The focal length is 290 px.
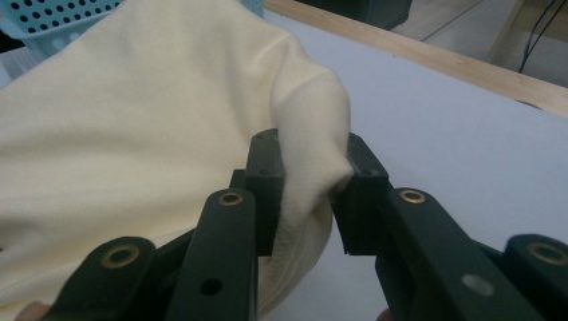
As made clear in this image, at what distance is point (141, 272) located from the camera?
0.178ft

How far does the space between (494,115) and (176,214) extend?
1.010ft

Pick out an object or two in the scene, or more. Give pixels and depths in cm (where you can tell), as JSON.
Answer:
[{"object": "fabric", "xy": [308, 154], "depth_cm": 8.4}, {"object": "basket", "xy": [47, 16]}]

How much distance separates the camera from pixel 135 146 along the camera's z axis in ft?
0.488

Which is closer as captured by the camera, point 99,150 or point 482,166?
point 99,150

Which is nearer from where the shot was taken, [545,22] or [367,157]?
[367,157]

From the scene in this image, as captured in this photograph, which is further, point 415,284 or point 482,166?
point 482,166

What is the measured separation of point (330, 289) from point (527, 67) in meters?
1.990

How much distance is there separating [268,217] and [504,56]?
5.540ft

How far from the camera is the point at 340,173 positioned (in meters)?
0.079

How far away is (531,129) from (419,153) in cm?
11.5

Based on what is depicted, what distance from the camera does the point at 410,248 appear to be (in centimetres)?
6.1

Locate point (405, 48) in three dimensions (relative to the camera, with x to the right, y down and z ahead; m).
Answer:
(0.177, -0.163, 0.422)

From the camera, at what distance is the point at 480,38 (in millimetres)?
1860

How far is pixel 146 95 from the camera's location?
0.509ft

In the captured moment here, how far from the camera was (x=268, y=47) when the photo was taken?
0.497 ft

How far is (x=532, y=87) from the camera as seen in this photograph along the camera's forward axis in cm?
35.0

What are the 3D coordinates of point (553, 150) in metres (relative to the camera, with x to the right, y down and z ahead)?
(0.235, -0.009, 0.252)
